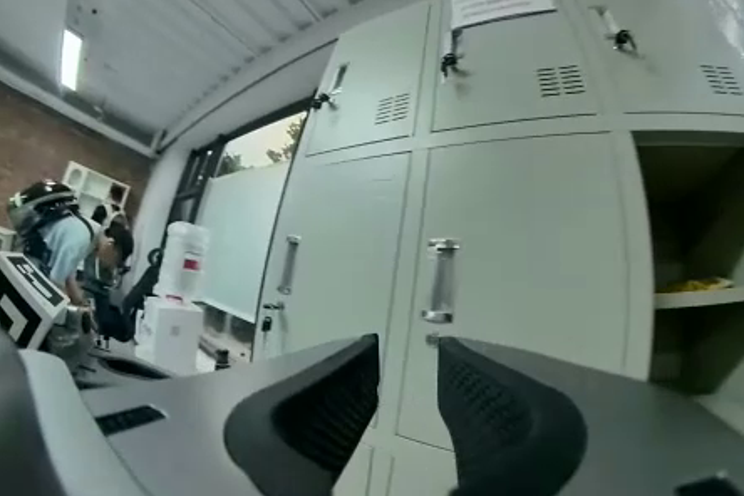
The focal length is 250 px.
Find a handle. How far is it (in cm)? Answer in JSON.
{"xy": [441, 314], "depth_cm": 30.7}
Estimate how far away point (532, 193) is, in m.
0.30
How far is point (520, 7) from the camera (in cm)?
41.3
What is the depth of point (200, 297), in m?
1.42
